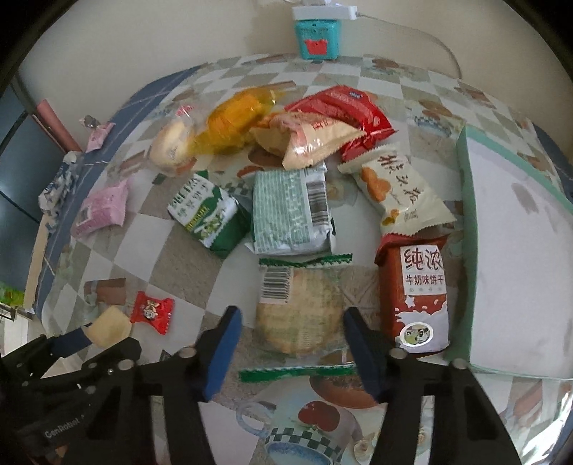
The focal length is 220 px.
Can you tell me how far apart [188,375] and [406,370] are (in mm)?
78

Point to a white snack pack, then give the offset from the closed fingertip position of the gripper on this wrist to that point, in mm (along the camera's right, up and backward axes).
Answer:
(398, 186), offset (77, 85, -13)

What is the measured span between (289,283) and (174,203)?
0.116m

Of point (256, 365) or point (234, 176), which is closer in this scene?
point (256, 365)

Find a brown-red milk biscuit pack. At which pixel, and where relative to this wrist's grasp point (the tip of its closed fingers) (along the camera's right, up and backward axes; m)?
(417, 293), offset (0.071, 0.013, 0.020)

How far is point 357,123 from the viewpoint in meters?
0.157

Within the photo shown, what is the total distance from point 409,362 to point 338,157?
174 mm

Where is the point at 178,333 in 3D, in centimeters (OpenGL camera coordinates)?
(-8.4, -6.1, -14.3)

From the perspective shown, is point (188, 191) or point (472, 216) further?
point (188, 191)

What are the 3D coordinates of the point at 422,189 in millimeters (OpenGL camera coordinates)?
(100, 48, -140)

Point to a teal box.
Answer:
[317,34]

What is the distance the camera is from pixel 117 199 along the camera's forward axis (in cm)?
18.0

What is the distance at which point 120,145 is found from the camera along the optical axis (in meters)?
0.279

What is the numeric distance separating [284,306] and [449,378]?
0.092 m

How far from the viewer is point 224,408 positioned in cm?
11.8

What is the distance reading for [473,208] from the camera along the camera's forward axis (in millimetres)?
120

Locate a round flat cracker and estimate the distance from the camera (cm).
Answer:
(299, 311), 11.9 cm

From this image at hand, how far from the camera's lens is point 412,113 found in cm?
20.3

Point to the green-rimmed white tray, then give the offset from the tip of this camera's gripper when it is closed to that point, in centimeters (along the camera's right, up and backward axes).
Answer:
(468,214), offset (13.9, 6.6, 0.0)

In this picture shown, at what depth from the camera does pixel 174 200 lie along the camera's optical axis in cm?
16.2

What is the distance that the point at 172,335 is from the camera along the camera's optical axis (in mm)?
142

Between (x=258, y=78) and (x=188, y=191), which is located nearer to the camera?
(x=188, y=191)
